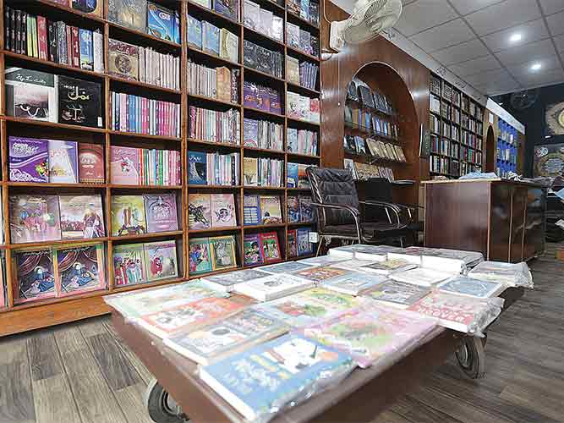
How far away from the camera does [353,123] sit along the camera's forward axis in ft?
12.6

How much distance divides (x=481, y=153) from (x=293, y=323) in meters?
7.44

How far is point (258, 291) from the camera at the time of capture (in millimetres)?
965

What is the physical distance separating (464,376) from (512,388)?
0.51 feet

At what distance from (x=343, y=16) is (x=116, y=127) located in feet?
8.97

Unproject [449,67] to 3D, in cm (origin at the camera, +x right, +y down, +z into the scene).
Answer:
(289, -248, 542)

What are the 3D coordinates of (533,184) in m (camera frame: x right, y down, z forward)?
(2.68, -0.28, 3.34)

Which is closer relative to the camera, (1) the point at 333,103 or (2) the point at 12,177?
(2) the point at 12,177

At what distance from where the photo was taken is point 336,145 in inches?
136

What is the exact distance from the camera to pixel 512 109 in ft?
28.3

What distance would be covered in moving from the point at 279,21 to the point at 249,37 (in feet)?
1.12

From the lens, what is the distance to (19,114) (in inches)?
66.9

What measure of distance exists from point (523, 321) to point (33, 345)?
2638 millimetres

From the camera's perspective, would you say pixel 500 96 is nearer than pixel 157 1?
No

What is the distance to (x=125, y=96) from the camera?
2.05m

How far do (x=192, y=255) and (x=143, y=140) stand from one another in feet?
3.02

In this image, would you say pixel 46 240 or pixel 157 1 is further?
pixel 157 1

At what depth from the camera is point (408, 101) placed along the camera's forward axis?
4.44 meters

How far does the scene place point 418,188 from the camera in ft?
15.0

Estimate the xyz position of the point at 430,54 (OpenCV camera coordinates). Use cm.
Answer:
(235, -247, 496)

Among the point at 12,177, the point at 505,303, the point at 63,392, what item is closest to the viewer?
the point at 505,303

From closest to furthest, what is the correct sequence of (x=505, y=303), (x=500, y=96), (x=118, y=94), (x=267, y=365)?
(x=267, y=365) < (x=505, y=303) < (x=118, y=94) < (x=500, y=96)

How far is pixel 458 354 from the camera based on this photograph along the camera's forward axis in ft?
4.37
